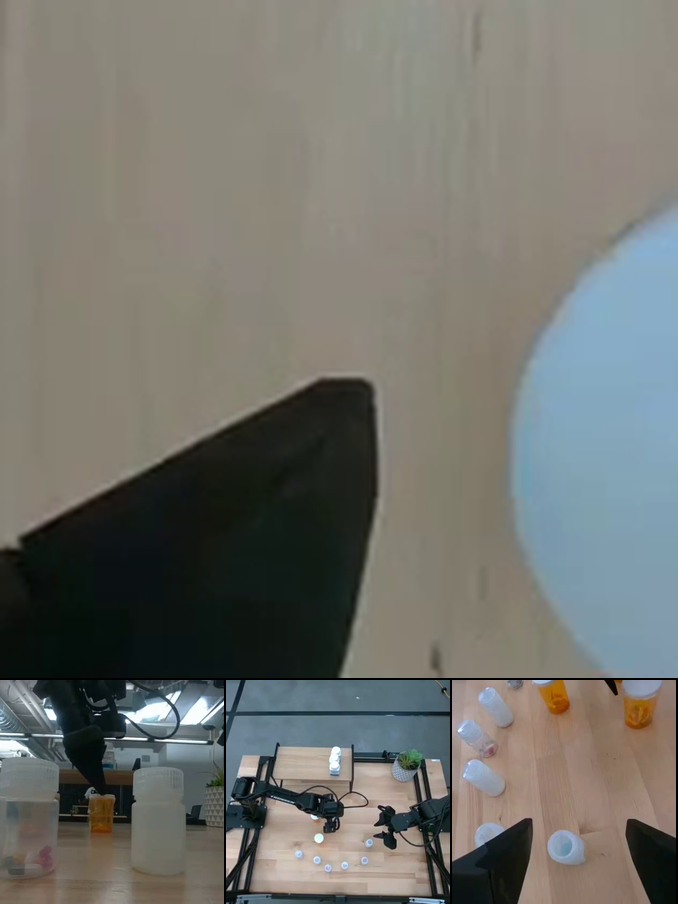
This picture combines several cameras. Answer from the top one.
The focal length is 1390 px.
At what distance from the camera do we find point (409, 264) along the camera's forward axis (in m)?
0.19

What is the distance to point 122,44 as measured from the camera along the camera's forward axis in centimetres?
20.2

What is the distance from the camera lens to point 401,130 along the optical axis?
188mm

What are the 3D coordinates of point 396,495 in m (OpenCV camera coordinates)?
(0.008, 0.021, 0.189)

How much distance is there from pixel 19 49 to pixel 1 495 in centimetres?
6.2

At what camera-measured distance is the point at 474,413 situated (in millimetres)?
185

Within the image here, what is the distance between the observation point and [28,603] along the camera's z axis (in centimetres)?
7.6

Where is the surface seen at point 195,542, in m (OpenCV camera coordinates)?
(-0.007, 0.011, 0.082)

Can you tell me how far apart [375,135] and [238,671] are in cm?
11.3

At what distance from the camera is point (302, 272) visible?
0.634 ft

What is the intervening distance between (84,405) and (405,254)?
0.164ft

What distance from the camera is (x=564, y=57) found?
0.591ft

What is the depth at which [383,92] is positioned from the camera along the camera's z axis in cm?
18.9

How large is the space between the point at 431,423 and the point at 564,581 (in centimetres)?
7.4

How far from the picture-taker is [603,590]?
0.371 feet

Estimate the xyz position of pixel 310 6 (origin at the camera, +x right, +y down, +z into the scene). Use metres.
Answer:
(-0.003, -0.045, 0.192)

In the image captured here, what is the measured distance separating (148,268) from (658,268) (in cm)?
10.4
